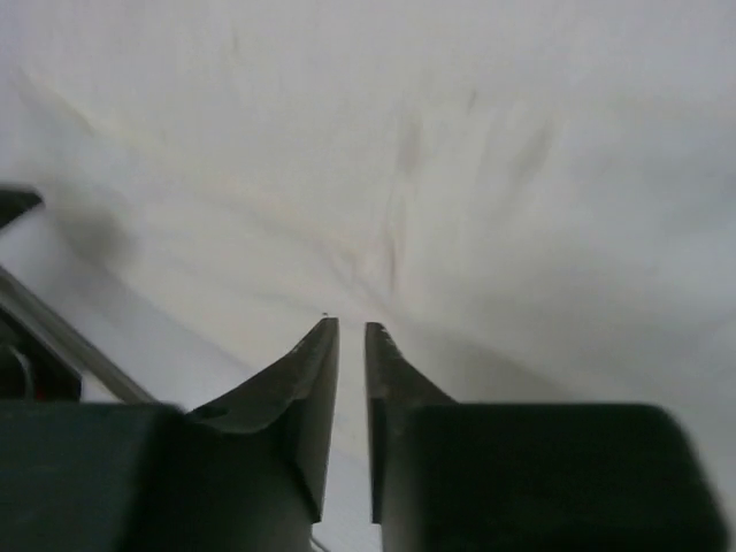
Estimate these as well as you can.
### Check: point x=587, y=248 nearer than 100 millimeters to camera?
Nope

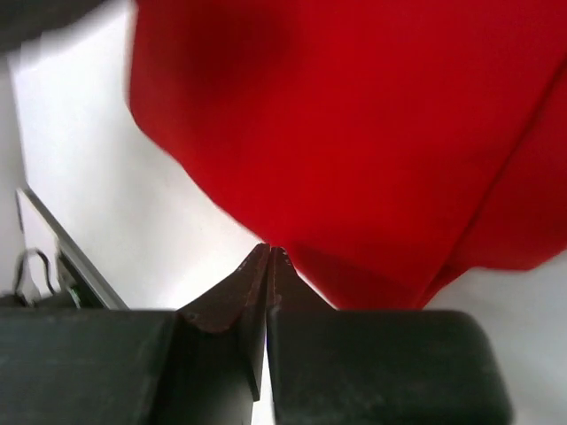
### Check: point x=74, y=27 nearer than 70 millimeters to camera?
Nope

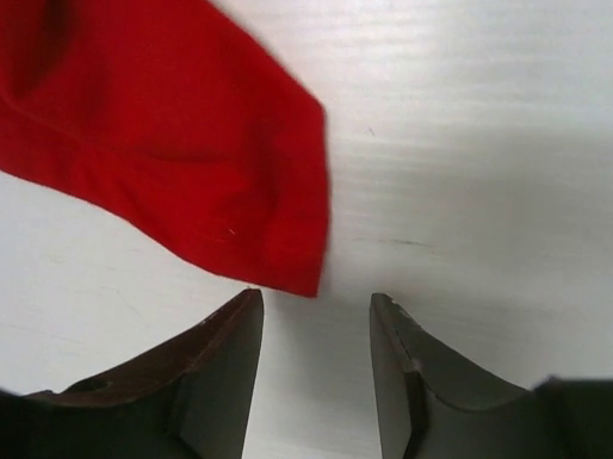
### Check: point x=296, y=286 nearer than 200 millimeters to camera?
Yep

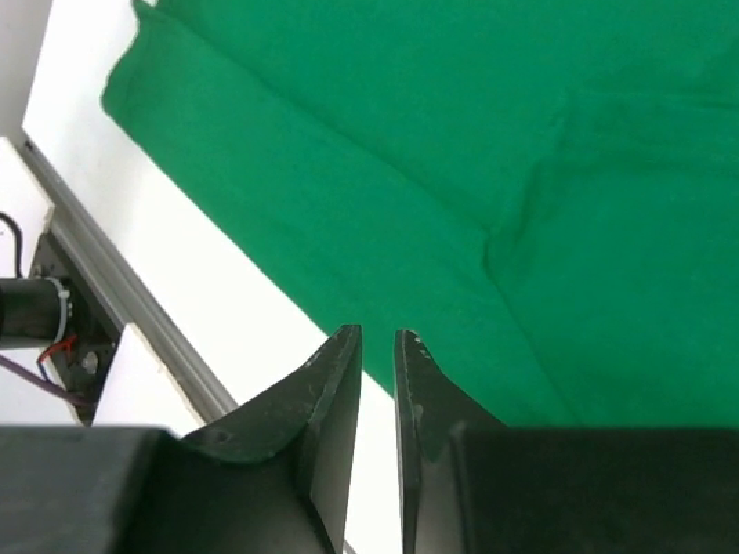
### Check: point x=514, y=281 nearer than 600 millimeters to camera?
Yep

